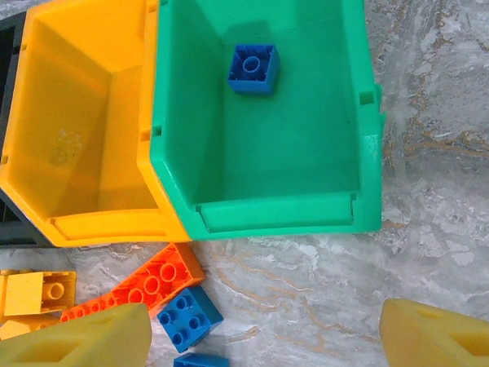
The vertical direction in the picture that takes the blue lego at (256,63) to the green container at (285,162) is down.
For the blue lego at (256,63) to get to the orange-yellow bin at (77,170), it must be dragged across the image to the left.
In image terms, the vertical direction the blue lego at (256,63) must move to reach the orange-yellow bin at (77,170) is down.
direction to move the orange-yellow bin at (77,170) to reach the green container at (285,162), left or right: right
